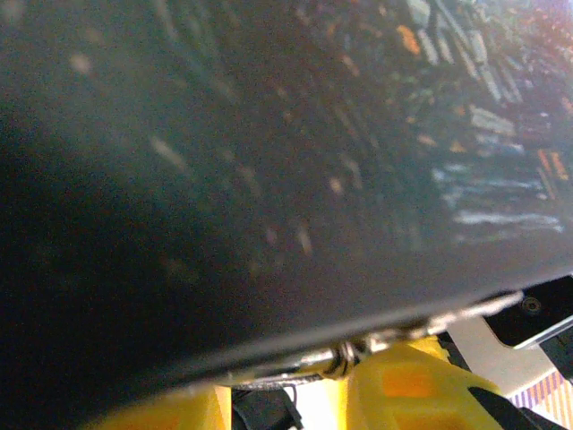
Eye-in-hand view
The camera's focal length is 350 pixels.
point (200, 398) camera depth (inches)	2.3
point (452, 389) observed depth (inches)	2.4
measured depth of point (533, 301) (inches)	6.1
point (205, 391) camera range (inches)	2.4
